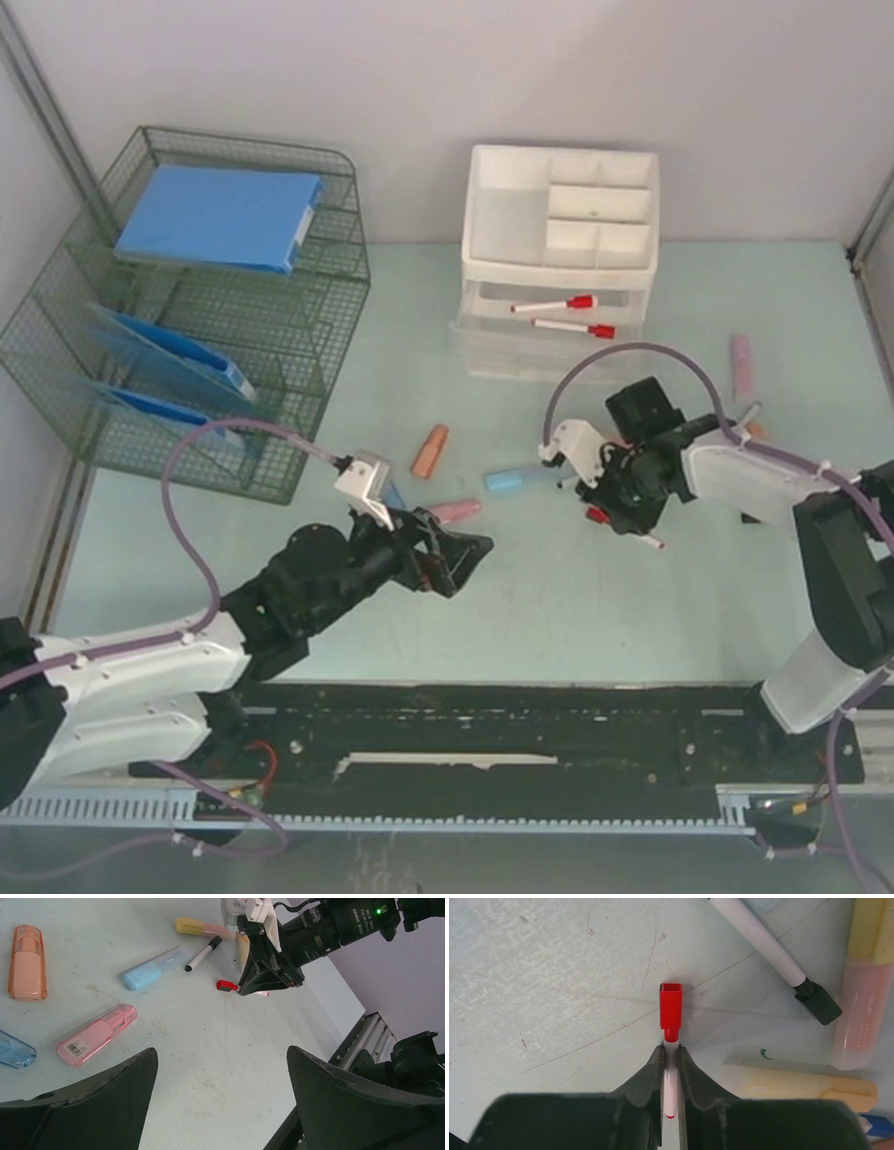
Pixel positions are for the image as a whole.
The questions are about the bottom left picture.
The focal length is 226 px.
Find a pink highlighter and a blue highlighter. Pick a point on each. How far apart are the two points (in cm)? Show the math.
Pink highlighter: pixel (96, 1035), depth ~ 21.8 cm
Blue highlighter: pixel (154, 968), depth ~ 28.2 cm
Offset in the image plane ~ 8.9 cm
Depth offset = 28.2 - 21.8 = 6.4 cm
Straight-line distance = sqrt(offset in the image plane**2 + depth offset**2) = sqrt(8.9**2 + 6.4**2) = 11.0 cm
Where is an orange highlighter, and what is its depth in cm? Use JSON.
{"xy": [27, 963], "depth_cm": 21.1}
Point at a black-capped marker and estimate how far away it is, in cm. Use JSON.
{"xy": [203, 953], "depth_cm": 35.5}
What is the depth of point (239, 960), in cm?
41.0
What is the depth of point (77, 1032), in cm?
21.3
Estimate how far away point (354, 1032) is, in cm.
54.3
